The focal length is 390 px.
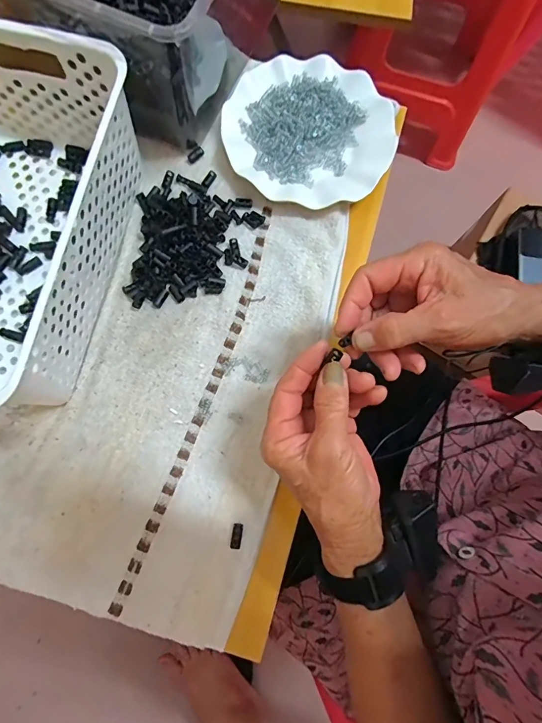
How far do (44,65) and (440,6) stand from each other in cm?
126.2

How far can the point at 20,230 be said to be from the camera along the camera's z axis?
1.295 ft

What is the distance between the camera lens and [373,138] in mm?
436

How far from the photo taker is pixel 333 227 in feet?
1.370

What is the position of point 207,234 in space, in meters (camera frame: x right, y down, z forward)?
(-0.066, -0.130, 0.404)

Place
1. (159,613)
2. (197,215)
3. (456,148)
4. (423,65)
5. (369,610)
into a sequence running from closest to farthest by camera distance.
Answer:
(369,610) → (159,613) → (197,215) → (456,148) → (423,65)

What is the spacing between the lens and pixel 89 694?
714 mm

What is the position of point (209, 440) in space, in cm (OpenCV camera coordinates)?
(-5.8, 7.5, 36.4)

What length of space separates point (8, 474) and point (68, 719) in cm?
68.3

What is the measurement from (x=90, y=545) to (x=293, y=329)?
27.1cm

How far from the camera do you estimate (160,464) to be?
13.98 inches

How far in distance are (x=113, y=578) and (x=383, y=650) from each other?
225 millimetres

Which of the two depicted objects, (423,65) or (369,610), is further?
(423,65)

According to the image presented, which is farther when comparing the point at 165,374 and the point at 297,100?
the point at 297,100

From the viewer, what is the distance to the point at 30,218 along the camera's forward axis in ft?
1.312

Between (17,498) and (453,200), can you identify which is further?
(453,200)

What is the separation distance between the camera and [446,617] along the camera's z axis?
317 millimetres

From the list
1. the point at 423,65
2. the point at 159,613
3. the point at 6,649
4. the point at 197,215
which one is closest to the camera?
the point at 159,613

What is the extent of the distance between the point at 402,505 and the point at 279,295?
22.7 centimetres

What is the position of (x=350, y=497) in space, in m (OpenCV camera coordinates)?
(0.051, 0.088, 0.250)

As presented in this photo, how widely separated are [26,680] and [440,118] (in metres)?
1.475

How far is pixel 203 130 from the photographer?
0.429 m

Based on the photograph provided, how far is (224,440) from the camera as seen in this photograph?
1.195 feet
